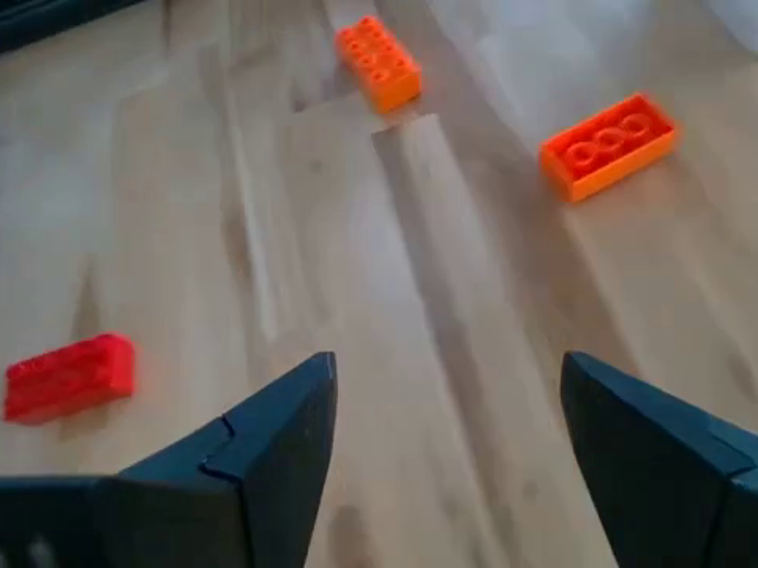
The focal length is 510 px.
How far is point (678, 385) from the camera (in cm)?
23.3
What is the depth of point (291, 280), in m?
0.290
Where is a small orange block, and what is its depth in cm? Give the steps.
Pixel: (605, 149)
Edges: (551, 176), (666, 117)
Apparent size = √((666 - 551)² + (176 - 117)²) = 129 px
True size ≈ 6.6 cm
Distance from the camera = focal length · true size / apparent size = 510 · 6.6 / 129 = 26.1 cm
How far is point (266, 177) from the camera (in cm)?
32.4
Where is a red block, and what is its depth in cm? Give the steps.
Pixel: (65, 381)
Edges: (57, 351), (77, 411)
Apparent size = √((77 - 57)² + (411 - 351)²) = 63 px
True size ≈ 3.4 cm
Distance from the camera = focal length · true size / apparent size = 510 · 3.4 / 63 = 27.5 cm
